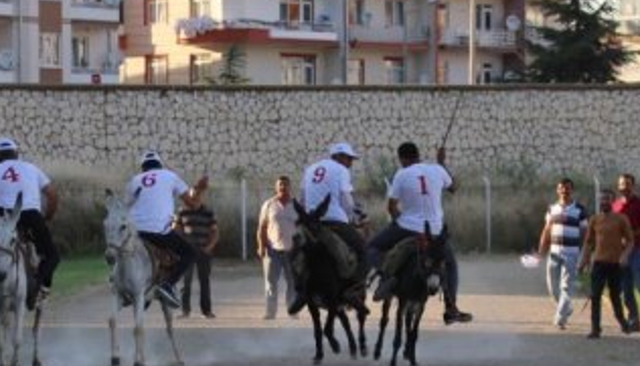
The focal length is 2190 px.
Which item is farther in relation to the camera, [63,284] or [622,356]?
[63,284]

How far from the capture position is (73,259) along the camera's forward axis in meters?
54.8

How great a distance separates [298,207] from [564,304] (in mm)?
8288

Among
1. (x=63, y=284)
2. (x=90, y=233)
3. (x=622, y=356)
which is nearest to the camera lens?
(x=622, y=356)

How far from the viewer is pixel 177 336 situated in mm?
28020

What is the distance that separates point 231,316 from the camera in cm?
3283

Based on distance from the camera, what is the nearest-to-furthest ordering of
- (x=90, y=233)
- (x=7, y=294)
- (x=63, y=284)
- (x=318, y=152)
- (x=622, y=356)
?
1. (x=7, y=294)
2. (x=622, y=356)
3. (x=63, y=284)
4. (x=90, y=233)
5. (x=318, y=152)

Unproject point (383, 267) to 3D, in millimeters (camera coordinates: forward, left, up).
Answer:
(22879, -668, -891)

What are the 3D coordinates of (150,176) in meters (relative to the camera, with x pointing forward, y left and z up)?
(23.61, 1.83, 0.07)

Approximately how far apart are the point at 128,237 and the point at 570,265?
32.4 feet

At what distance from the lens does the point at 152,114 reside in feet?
220

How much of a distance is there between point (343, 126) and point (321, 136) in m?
0.78

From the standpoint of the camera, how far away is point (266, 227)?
105 feet

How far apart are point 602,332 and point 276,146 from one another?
38.6 meters

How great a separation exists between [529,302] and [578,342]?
891 cm

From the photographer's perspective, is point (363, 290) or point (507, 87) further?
point (507, 87)

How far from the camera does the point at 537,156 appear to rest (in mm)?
69685

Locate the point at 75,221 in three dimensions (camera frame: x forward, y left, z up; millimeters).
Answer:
(57343, 6404, -1010)

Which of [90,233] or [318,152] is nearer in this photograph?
[90,233]

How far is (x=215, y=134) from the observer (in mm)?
67536

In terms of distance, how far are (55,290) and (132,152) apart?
2680 cm

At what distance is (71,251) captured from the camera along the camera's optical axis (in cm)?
5689

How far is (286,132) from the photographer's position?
6786 centimetres
